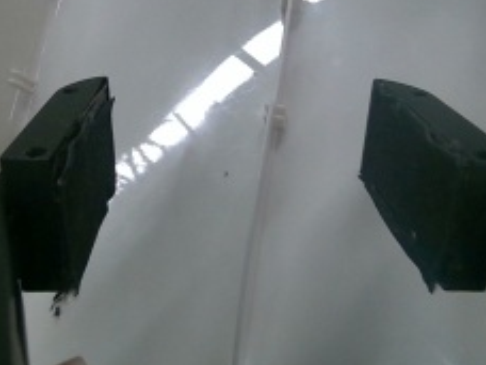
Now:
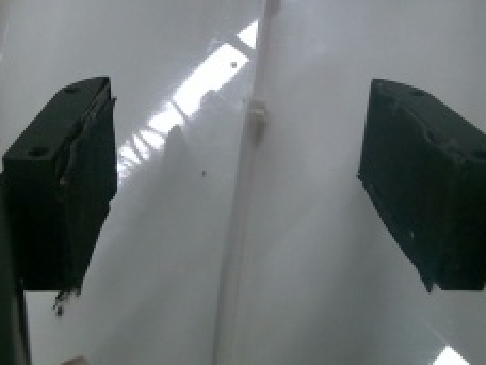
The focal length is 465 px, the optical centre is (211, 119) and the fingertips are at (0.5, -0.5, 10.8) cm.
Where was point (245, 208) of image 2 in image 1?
[262, 208]
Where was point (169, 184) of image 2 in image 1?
[189, 184]
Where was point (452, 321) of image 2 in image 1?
[454, 322]
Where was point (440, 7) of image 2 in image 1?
[448, 26]
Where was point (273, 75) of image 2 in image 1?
[293, 84]
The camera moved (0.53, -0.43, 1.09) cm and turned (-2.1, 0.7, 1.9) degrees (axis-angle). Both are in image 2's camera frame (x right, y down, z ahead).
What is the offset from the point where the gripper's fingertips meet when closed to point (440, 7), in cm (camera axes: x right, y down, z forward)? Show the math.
In image 1: (448, 26)
Lens distortion: small
Corrected for the turn = (448, 26) rotated by (2.1, -0.7, -1.9) degrees = (439, 1)
Shift in y = 1 - 7 = -6 px, too small to triangulate
Depth by eye: about 13.4 cm
Right of the camera = (x - centre x) * depth / focal length = (440 - 211) * 13.4 / 465 = 6.6 cm
Down from the camera = (y - centre y) * depth / focal length = (7 - 119) * 13.4 / 465 = -3.2 cm
From the fingertips = (right, down, depth) - fingertips = (6.6, -3.2, 13.4) - (0.5, -0.5, 10.8) = (6.1, -2.7, 2.6) cm
Would the fingertips close on that exact spot? no
